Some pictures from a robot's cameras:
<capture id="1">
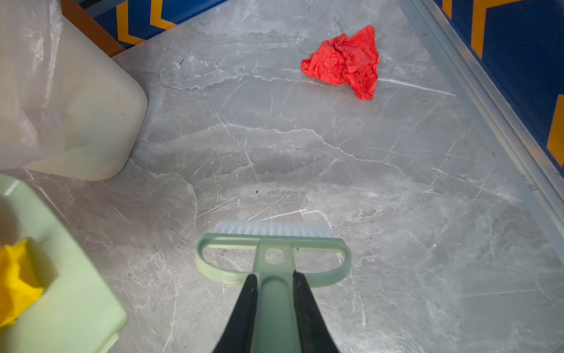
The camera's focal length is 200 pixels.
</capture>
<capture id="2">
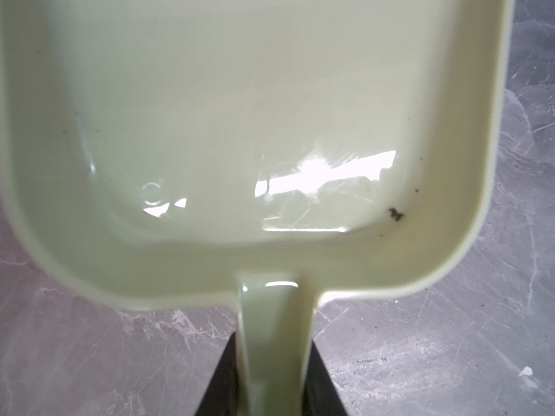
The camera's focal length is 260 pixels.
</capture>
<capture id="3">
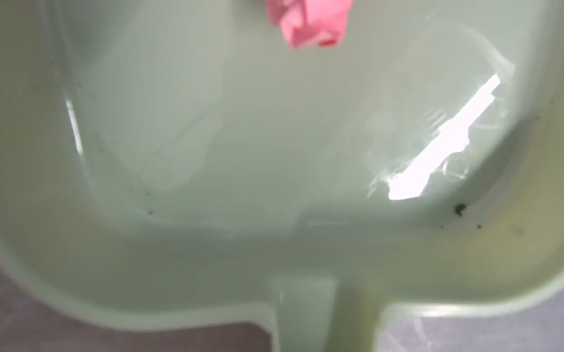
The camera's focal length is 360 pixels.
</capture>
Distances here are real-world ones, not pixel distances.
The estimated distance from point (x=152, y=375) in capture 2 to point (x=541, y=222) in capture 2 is 0.40 metres.
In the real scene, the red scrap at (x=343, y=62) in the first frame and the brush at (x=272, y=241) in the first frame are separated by 0.25 metres, point to point.
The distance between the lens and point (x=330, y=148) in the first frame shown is 0.26 metres.
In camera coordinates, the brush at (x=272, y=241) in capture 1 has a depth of 0.12 metres.
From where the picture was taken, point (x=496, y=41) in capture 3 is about 0.08 metres away.
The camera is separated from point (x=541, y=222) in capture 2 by 0.28 metres.
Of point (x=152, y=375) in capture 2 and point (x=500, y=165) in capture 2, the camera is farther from point (x=500, y=165) in capture 2.
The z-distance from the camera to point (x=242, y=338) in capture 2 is 0.07 metres.
